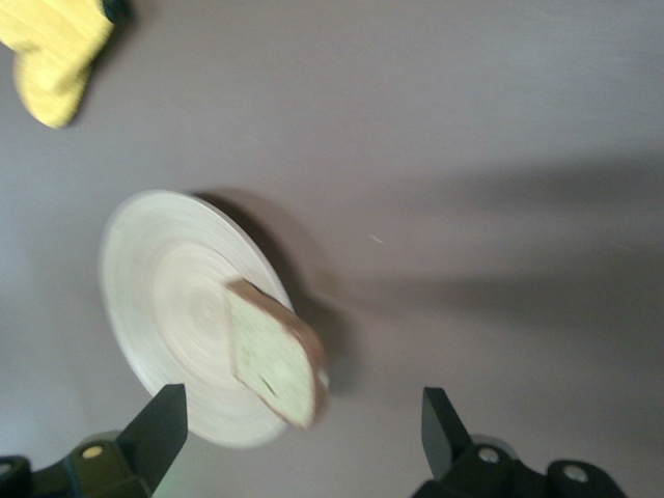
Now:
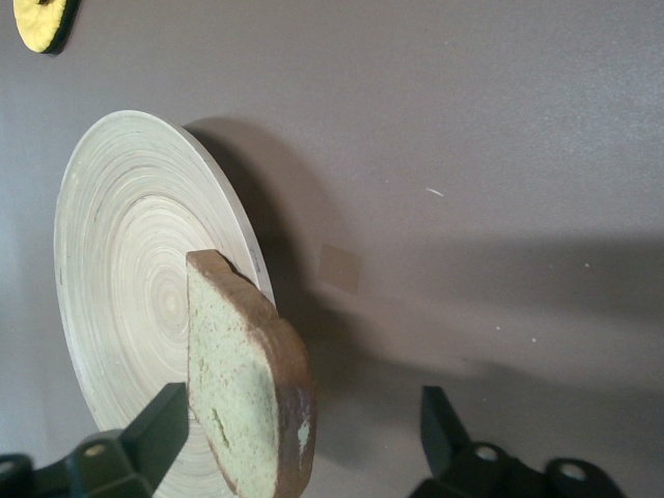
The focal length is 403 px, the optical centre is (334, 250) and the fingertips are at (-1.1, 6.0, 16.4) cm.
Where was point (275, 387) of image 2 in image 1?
[308, 360]
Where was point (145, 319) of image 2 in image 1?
[185, 325]
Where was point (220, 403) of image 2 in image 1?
[267, 373]
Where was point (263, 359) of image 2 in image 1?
[298, 346]
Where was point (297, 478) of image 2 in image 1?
[325, 405]
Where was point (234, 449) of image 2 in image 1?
[284, 398]
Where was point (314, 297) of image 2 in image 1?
[312, 300]
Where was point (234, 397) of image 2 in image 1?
[280, 368]
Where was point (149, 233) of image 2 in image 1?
[184, 268]
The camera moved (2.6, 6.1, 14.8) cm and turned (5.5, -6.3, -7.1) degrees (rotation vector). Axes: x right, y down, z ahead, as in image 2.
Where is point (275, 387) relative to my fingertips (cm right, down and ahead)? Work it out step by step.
Match in image 1: (308, 360)
Lens distortion: small
With the camera's turn undone = (308, 360) rotated by (-5.5, 6.3, 7.1) degrees = (336, 401)
Disparity in x = 336 - 275 = 61 px
Pixels from centre = 336 - 334 = 2 px
Depth = (focal length · move right - pixels from centre · move ahead) / disparity = (403 · 2.6 - 2 · 14.8) / 61 = (1047.8 - 29.6) / 61 = 1018.2 / 61 = 16.7 cm
Right of the camera = (x - centre x) · depth / focal length = (275 - 334) · 16.7 / 403 = -2.4 cm
Down from the camera = (y - centre y) · depth / focal length = (387 - 250) · 16.7 / 403 = 5.7 cm
Offset = (right, down, depth) - fingertips = (-2.4, 5.7, 16.7) - (-1.1, 6.0, 16.4) = (-1.3, -0.3, 0.3) cm
If I closed now, would that point be between the fingertips? yes
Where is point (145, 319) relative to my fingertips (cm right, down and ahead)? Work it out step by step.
Match in image 1: (185, 325)
Lens distortion: small
With the camera's turn undone = (185, 325) rotated by (-5.5, 6.3, 7.1) degrees = (221, 346)
Disparity in x = 221 - 145 = 76 px
Pixels from centre = 221 - 334 = -113 px
Depth = (focal length · move right - pixels from centre · move ahead) / disparity = (403 · 2.6 - (-113) · 14.8) / 76 = (1047.8 - (-1672.4)) / 76 = 2720.2 / 76 = 35.8 cm
Right of the camera = (x - centre x) · depth / focal length = (145 - 334) · 35.8 / 403 = -16.8 cm
Down from the camera = (y - centre y) · depth / focal length = (319 - 250) · 35.8 / 403 = 6.1 cm
Offset = (right, down, depth) - fingertips = (-16.8, 6.1, 35.8) - (-1.1, 6.0, 16.4) = (-15.7, 0.1, 19.4) cm
If I closed now, would that point be between the fingertips? no
